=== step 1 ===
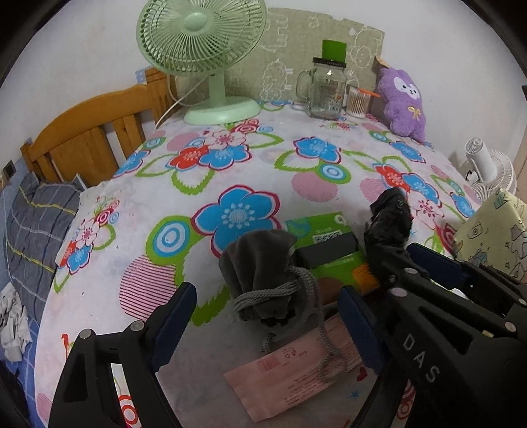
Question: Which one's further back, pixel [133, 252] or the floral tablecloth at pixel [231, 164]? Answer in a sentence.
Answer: The more distant is the floral tablecloth at pixel [231, 164].

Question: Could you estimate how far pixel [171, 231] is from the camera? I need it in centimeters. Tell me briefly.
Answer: Around 17.7 cm.

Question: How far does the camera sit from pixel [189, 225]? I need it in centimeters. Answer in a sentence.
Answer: It's roughly 18.2 cm from the lens.

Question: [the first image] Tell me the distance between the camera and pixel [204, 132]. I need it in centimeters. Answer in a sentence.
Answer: Pixel [204, 132] sits about 32.0 cm away.

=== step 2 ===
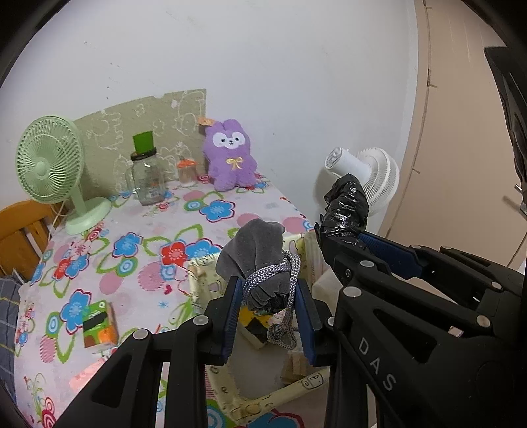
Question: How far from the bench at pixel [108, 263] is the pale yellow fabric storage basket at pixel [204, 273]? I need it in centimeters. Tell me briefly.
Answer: About 25.8 cm apart.

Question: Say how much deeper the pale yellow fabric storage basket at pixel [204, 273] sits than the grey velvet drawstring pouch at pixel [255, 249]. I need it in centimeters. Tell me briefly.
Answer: About 8.3 cm further away.

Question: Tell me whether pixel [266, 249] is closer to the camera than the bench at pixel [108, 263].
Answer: Yes.

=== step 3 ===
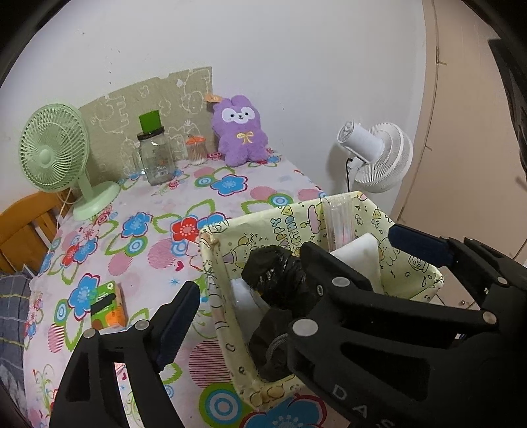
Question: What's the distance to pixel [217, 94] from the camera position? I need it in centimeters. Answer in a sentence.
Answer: Its depth is about 48.7 cm.

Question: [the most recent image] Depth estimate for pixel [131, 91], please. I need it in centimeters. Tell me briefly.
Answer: 37.4 cm.

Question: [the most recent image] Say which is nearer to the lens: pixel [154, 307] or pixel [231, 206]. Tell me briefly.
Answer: Going with pixel [154, 307].

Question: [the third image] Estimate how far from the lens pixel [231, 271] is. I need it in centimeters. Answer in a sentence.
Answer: I'd say 23.0 cm.

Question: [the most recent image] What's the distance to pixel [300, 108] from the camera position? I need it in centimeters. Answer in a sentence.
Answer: It's about 60.4 cm away.

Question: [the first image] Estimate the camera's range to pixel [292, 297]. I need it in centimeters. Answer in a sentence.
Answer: I'd estimate 11.3 cm.

